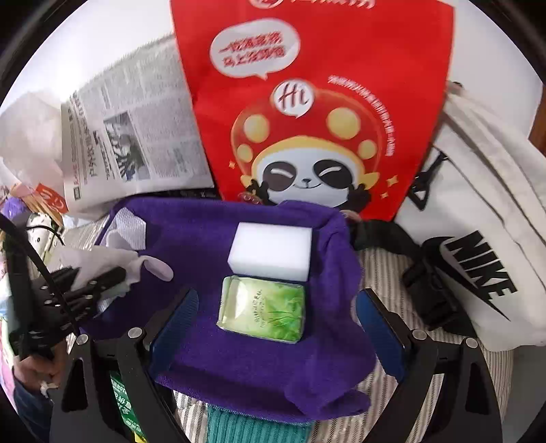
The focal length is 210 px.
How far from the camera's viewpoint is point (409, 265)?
0.220m

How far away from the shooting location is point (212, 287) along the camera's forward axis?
8.62 inches

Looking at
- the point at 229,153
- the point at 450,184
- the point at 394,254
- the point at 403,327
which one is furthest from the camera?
the point at 394,254

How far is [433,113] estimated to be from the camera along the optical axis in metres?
0.120

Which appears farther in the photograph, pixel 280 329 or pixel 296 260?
pixel 296 260

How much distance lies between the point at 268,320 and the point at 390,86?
222mm

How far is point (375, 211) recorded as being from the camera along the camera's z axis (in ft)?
0.748

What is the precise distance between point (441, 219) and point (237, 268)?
21.5 centimetres

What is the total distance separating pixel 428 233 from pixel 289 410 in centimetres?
21.4

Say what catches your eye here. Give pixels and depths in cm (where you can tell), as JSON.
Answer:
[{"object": "green tissue pack", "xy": [263, 314], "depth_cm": 17.6}, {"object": "red paper bag", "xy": [314, 102], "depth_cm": 14.8}, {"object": "white Nike bag", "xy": [485, 259]}, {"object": "white sponge", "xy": [271, 250], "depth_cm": 20.7}]

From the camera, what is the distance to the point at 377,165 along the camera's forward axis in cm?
17.7

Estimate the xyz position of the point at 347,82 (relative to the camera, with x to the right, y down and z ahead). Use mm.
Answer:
(55, -117, 128)

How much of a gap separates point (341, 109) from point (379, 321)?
15.6 cm

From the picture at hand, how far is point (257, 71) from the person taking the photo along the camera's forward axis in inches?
5.34

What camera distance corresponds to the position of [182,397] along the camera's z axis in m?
0.148

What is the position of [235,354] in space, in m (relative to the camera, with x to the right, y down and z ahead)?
(-0.040, 0.119, 0.175)

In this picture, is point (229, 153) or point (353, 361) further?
point (229, 153)

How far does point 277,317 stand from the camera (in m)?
0.174
